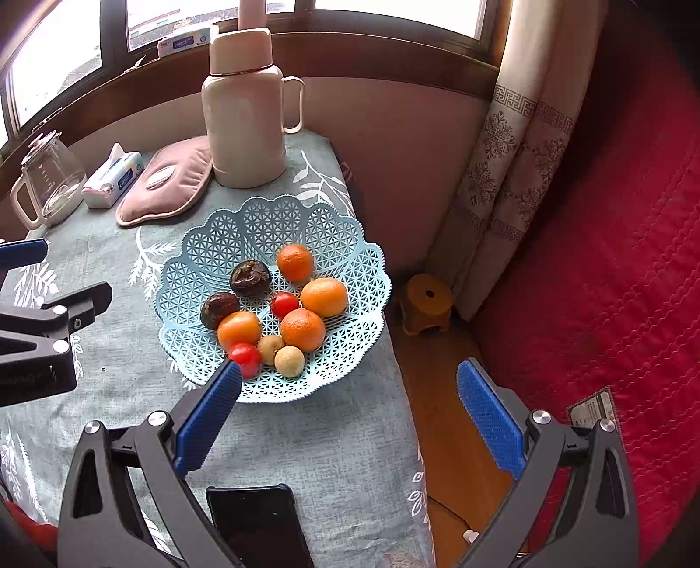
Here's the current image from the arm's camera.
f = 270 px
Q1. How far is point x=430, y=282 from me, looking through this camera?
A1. 1039 mm

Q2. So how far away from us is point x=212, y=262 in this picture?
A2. 268 mm

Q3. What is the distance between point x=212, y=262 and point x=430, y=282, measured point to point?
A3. 908 mm

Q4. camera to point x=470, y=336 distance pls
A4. 1054 mm

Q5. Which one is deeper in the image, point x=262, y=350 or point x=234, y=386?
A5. Point x=262, y=350

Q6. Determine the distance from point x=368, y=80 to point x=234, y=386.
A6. 661 mm

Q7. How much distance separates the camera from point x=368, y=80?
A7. 492 mm

